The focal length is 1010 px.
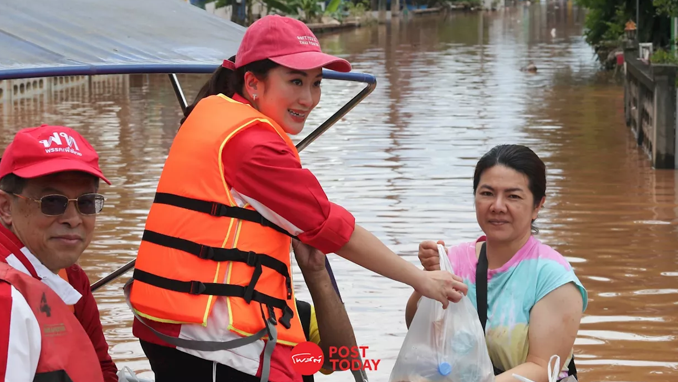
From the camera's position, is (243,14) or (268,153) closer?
(268,153)

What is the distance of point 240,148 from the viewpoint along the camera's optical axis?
291 centimetres

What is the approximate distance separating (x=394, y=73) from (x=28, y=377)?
23.7 meters

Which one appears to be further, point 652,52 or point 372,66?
point 372,66

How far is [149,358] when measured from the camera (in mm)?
3205

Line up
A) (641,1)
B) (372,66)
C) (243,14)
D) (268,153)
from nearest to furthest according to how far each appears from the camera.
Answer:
(268,153)
(641,1)
(372,66)
(243,14)

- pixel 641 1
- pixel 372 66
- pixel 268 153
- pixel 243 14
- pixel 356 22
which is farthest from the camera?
pixel 356 22

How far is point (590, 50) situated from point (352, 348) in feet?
102

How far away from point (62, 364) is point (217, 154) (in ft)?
2.41

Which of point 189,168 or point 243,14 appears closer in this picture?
point 189,168

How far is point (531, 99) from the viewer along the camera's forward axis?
63.8ft

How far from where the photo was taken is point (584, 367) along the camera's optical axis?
5.87m

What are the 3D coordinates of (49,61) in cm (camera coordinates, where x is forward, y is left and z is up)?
(420, 120, 54)

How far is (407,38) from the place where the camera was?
140 ft

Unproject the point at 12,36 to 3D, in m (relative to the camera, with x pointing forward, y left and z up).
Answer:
(4.26, 1.38, 0.65)

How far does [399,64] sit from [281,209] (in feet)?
86.1

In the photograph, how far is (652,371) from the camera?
5793 mm

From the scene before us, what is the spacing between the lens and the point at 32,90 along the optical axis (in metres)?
20.3

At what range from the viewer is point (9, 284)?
100 inches

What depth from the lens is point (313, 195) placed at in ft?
9.61

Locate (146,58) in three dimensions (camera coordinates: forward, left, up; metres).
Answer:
(4.58, 0.87, 0.60)

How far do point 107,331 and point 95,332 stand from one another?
3.09 meters

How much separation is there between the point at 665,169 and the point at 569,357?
9076 mm
